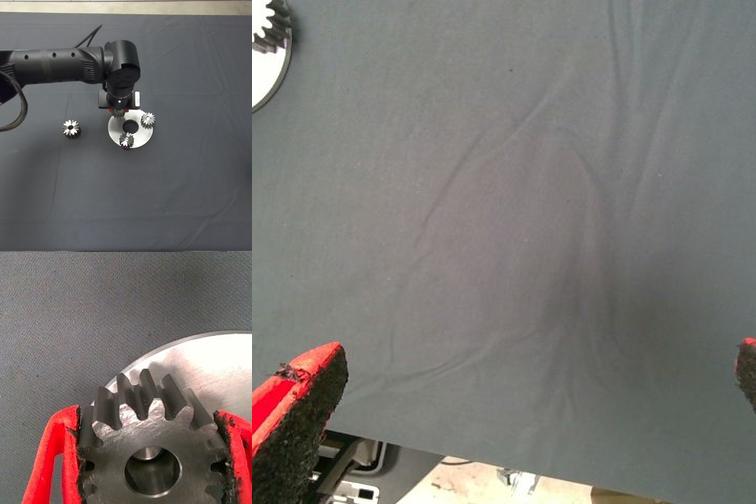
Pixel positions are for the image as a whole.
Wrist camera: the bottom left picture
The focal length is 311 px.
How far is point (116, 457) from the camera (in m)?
0.08
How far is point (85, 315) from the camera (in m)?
0.13
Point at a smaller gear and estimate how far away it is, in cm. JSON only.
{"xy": [153, 467], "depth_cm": 8.9}
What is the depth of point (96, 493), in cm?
8.4
